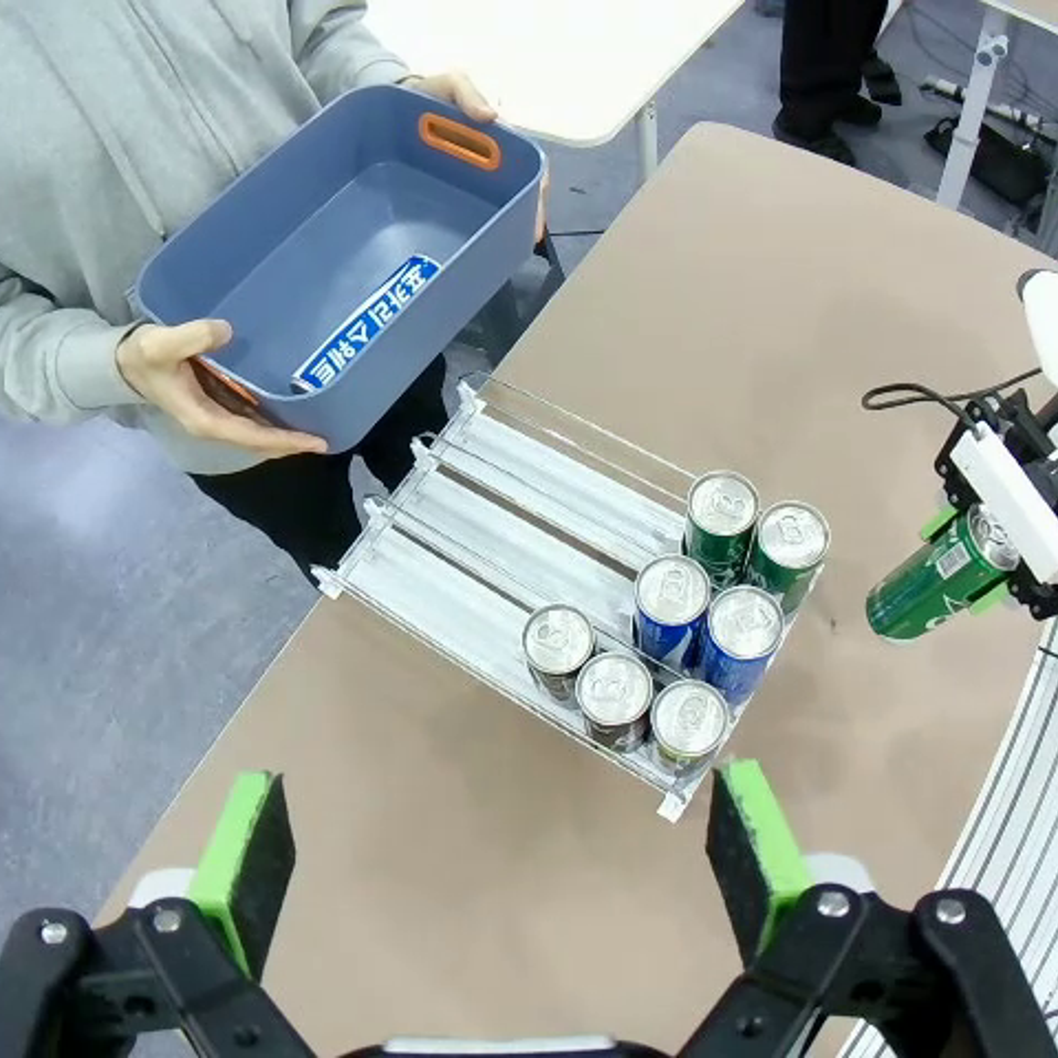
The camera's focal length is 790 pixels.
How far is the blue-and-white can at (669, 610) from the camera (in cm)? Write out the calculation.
True size ≈ 4.6 cm
Endpoints: (635, 602), (702, 618)
Size in pixels = √((702 - 635)² + (618 - 602)²) = 69 px
Depth = focal length · true size / size in pixels = 790 · 4.6 / 69 = 52.7 cm
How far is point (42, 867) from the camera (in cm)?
153.4
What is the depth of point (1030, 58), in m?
2.169
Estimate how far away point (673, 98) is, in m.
2.291
